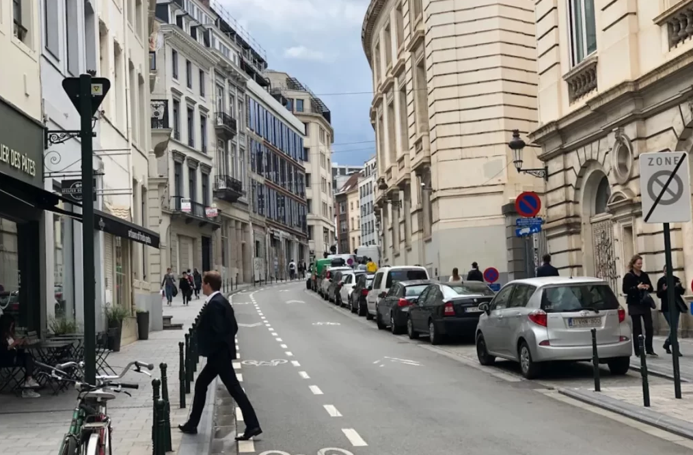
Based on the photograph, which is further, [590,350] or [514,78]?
[514,78]

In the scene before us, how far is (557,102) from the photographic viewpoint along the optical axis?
24142mm

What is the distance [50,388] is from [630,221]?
12.6 m

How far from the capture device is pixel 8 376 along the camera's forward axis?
13.6 metres

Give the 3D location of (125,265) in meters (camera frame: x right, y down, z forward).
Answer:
(-5.90, 1.01, 26.03)

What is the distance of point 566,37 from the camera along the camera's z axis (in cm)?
2385

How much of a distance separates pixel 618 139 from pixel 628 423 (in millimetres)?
11273

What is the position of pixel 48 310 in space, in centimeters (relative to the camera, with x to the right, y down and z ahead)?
(-533, 149, 1747)

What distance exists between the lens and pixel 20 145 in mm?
15399

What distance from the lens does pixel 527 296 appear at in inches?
607

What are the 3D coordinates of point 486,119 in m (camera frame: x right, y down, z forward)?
(5.04, -3.89, 34.97)

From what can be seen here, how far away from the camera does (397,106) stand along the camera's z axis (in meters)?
46.3

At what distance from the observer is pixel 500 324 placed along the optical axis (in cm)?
1625

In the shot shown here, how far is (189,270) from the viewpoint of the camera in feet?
194

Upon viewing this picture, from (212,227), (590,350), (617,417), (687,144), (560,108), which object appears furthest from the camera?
(212,227)

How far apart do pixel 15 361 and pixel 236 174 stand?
193ft

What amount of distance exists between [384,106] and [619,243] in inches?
1182

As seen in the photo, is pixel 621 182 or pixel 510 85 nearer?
pixel 621 182

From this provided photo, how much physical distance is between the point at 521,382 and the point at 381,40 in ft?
122

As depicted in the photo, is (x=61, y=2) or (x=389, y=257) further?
(x=389, y=257)

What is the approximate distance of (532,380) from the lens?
1505 cm

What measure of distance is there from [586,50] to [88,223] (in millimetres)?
17568

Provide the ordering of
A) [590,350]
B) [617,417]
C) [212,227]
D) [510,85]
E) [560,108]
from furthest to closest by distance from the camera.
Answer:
[212,227]
[510,85]
[560,108]
[590,350]
[617,417]
